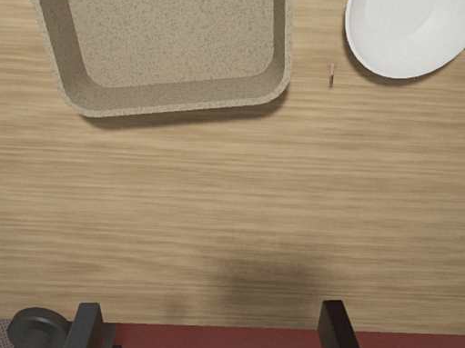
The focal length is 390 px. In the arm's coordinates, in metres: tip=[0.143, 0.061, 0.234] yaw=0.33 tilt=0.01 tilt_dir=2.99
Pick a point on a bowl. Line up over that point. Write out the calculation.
Bowl: at (409, 4)
Going straight down, the gripper lands at: (210, 104)
Error right in the image ≈ 0.186 m
Error up in the image ≈ 0.075 m
Image right, in the arm's axes = (cos(yaw), sin(yaw)) = (cos(0.33), sin(0.33)) = (0.946, 0.324)
Image up, in the arm's axes = (-sin(yaw), cos(yaw)) = (-0.324, 0.946)
Move = error right × image right + error up × image up = 0.186 × (0.946, 0.324) + 0.075 × (-0.324, 0.946) = (0.152, 0.131) m
Goal = tip + move = (0.143, 0.061) + (0.152, 0.131) = (0.295, 0.192) m
Distance to move = √(0.152² + 0.131²) = 0.201 m
Lined up already (within 0.02 m)? 0.201 ≥ 0.02, so no
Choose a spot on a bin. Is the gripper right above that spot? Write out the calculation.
Bin: at (161, 8)
Going straight down, the gripper lands at: (210, 104)
Error right in the image ≈ -0.046 m
Error up in the image ≈ 0.072 m
Image right, in the arm's axes = (cos(yaw), sin(yaw)) = (cos(0.33), sin(0.33)) = (0.946, 0.324)
Image up, in the arm's axes = (-sin(yaw), cos(yaw)) = (-0.324, 0.946)
Move = error right × image right + error up × image up = -0.046 × (0.946, 0.324) + 0.072 × (-0.324, 0.946) = (-0.067, 0.053) m
Goal = tip + move = (0.143, 0.061) + (-0.067, 0.053) = (0.076, 0.114) m
Distance to move = √((-0.067)² + 0.053²) = 0.085 m
Lined up (within 0.02 m)? 0.085 ≥ 0.02, so no
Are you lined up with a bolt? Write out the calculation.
Bolt: at (331, 75)
Going straight down, the gripper lands at: (210, 104)
Error right in the image ≈ 0.123 m
Error up in the image ≈ 0.008 m
Image right, in the arm's axes = (cos(yaw), sin(yaw)) = (cos(0.33), sin(0.33)) = (0.946, 0.324)
Image up, in the arm's axes = (-sin(yaw), cos(yaw)) = (-0.324, 0.946)
Move = error right × image right + error up × image up = 0.123 × (0.946, 0.324) + 0.008 × (-0.324, 0.946) = (0.114, 0.047) m
Goal = tip + move = (0.143, 0.061) + (0.114, 0.047) = (0.257, 0.108) m
Distance to move = √(0.114² + 0.047²) = 0.123 m
Lined up (within 0.02 m)? 0.123 ≥ 0.02, so no
